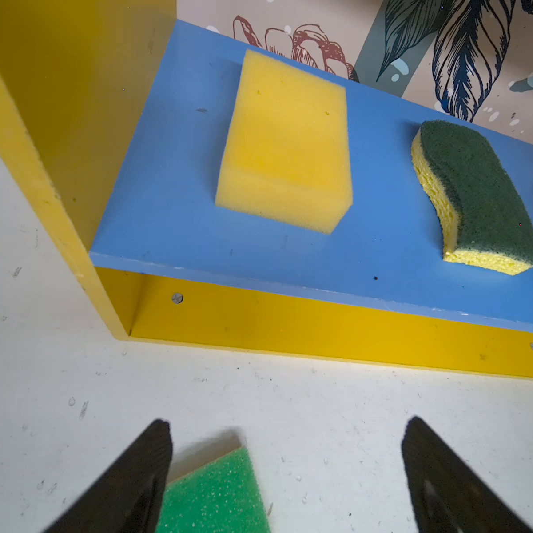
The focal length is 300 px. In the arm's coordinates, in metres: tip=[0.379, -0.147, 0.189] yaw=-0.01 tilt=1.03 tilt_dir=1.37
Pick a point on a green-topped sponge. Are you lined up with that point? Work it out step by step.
Green-topped sponge: at (216, 493)
Spot straight below the gripper: (215, 445)
Offset right in the image ≈ 0.002 m
Offset up in the image ≈ -0.028 m
Image right, in the arm's axes = (cos(yaw), sin(yaw)) = (cos(-0.01), sin(-0.01)) = (1.000, -0.010)
Image up, in the arm's axes = (-sin(yaw), cos(yaw)) = (0.010, 1.000)
Move = offset right * image right + offset up * image up = 0.002 * (1.000, -0.010) + (-0.028) * (0.010, 1.000) = (0.002, -0.028) m
New position = tip + move = (0.379, -0.147) + (0.002, -0.028) = (0.381, -0.175) m
Length of the move = sqrt(0.002^2 + (-0.028)^2) = 0.028 m
Lined up (within 0.02 m)? 0.028 >= 0.02, so no
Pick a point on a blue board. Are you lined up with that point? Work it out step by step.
Blue board: at (184, 221)
Spot straight below the gripper: (215, 445)
Offset right in the image ≈ -0.043 m
Offset up in the image ≈ 0.094 m
Image right, in the arm's axes = (cos(yaw), sin(yaw)) = (cos(-0.01), sin(-0.01)) = (1.000, -0.010)
Image up, in the arm's axes = (-sin(yaw), cos(yaw)) = (0.010, 1.000)
Move = offset right * image right + offset up * image up = -0.043 * (1.000, -0.010) + 0.094 * (0.010, 1.000) = (-0.042, 0.094) m
New position = tip + move = (0.379, -0.147) + (-0.042, 0.094) = (0.337, -0.053) m
Length of the move = sqrt((-0.042)^2 + 0.094^2) = 0.103 m
Lined up (within 0.02 m)? 0.103 >= 0.02, so no
